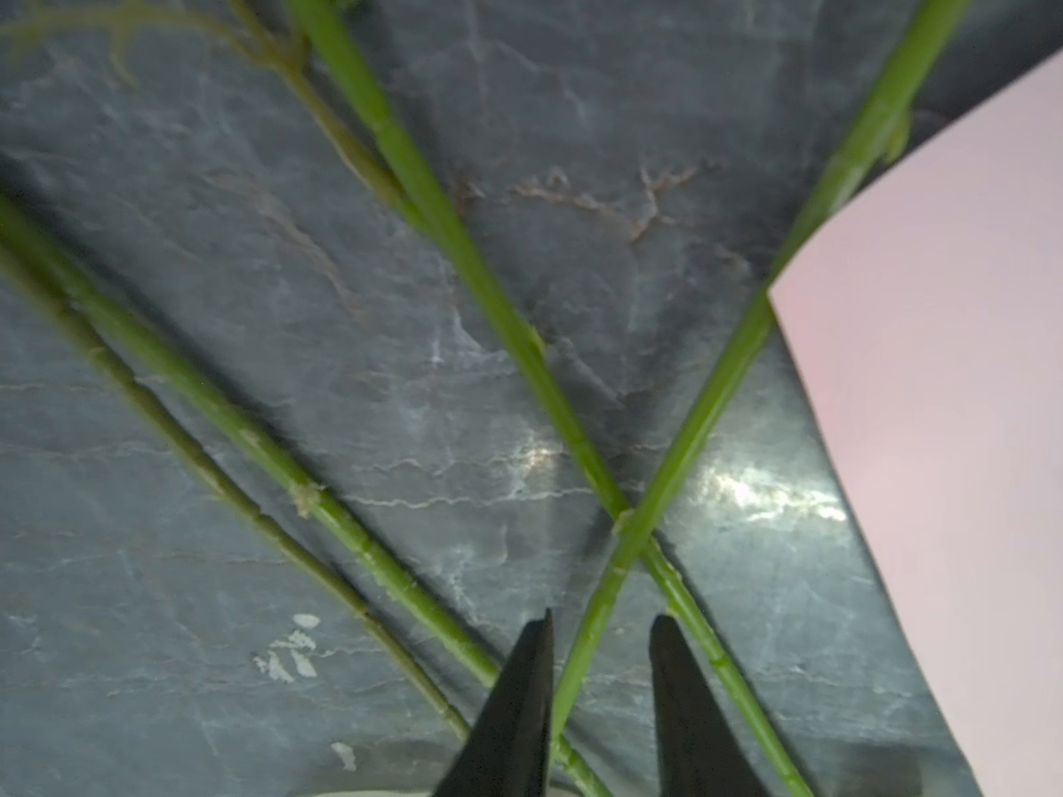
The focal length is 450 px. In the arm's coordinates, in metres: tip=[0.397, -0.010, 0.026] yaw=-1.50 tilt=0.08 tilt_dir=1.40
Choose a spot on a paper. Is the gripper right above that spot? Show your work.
Paper: pixel (998, 308)
Spot straight below the gripper: (591, 595)
Error right in the picture ≈ 0.065 m
Error up in the picture ≈ 0.067 m
Picture right, in the arm's axes = (cos(yaw), sin(yaw)) = (cos(-1.50), sin(-1.50)) = (0.071, -0.997)
Picture up, in the arm's axes = (-sin(yaw), cos(yaw)) = (0.997, 0.071)
Move = error right × picture right + error up × picture up = 0.065 × (0.071, -0.997) + 0.067 × (0.997, 0.071) = (0.071, -0.060) m
Goal = tip + move = (0.397, -0.010) + (0.071, -0.060) = (0.468, -0.070) m
Distance to move = √(0.071² + (-0.060)²) = 0.093 m
Lined up (within 0.02 m)? 0.093 ≥ 0.02, so no
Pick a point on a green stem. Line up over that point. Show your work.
Green stem: pixel (927, 37)
Spot straight below the gripper: (591, 595)
Error right in the picture ≈ 0.043 m
Error up in the picture ≈ 0.100 m
Picture right, in the arm's axes = (cos(yaw), sin(yaw)) = (cos(-1.50), sin(-1.50)) = (0.071, -0.997)
Picture up, in the arm's axes = (-sin(yaw), cos(yaw)) = (0.997, 0.071)
Move = error right × picture right + error up × picture up = 0.043 × (0.071, -0.997) + 0.100 × (0.997, 0.071) = (0.103, -0.036) m
Goal = tip + move = (0.397, -0.010) + (0.103, -0.036) = (0.500, -0.046) m
Distance to move = √(0.103² + (-0.036)²) = 0.109 m
Lined up before the move (within 0.02 m)? 0.109 ≥ 0.02, so no
